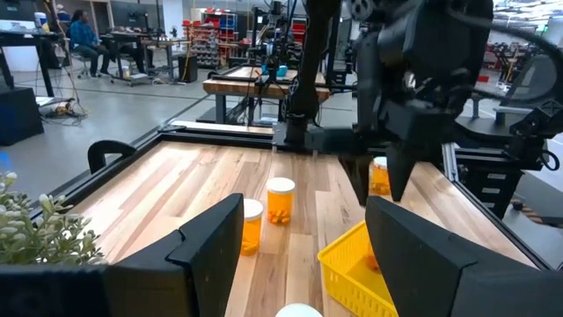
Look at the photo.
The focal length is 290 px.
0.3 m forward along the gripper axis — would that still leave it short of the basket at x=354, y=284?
No
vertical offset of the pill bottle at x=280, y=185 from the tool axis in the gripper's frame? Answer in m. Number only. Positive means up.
-0.134
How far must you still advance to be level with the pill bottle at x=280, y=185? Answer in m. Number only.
0.314
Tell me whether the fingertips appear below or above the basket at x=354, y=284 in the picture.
Above
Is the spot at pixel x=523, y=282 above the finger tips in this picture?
No
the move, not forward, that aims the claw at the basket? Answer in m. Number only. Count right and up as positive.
[+0.064, -0.166]
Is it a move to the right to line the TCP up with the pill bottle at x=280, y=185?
No
